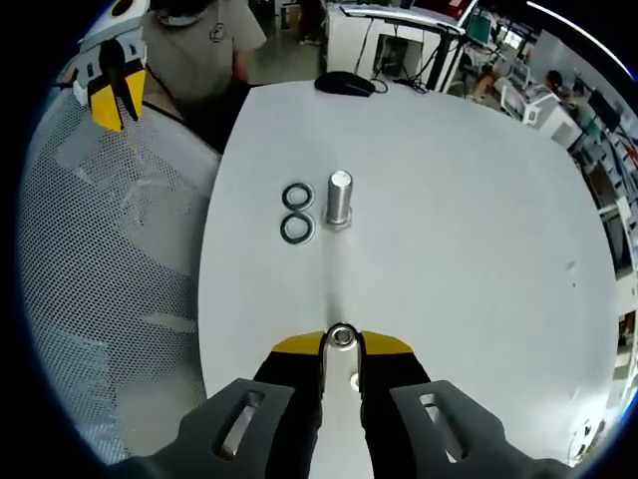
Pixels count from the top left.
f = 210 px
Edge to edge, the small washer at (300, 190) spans 35 millimetres.
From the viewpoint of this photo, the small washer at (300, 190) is 234 millimetres away.
